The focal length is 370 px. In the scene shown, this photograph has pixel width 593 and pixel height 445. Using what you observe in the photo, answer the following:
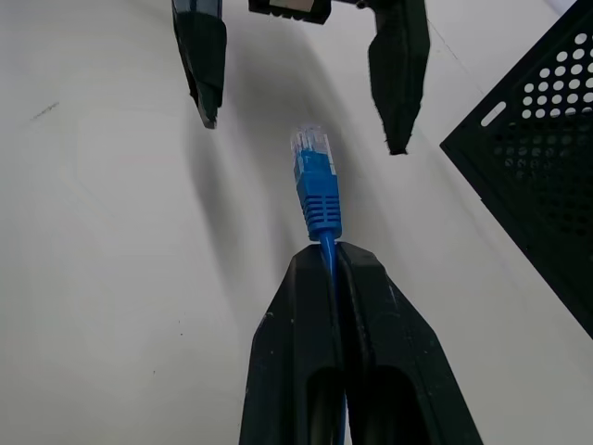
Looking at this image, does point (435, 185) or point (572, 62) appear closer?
point (572, 62)

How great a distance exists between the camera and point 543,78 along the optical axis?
0.676 feet

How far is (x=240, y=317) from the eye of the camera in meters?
0.152

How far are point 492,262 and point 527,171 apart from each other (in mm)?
61

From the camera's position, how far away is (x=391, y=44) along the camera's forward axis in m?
0.138

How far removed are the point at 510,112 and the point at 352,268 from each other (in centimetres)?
20.9

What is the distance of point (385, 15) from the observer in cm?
14.0

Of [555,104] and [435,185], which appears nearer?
[555,104]

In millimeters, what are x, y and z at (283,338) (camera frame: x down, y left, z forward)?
(20, 1, 65)

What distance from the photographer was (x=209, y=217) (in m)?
0.172

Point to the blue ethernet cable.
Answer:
(317, 190)

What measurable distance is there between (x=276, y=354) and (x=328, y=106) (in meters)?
0.220

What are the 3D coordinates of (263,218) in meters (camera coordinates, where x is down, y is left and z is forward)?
(-0.003, 0.014, 0.183)

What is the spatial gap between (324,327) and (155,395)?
0.091 meters

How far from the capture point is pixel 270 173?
0.200 m

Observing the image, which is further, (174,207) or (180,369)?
(174,207)

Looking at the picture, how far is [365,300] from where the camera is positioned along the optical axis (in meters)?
0.068

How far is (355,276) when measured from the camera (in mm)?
74
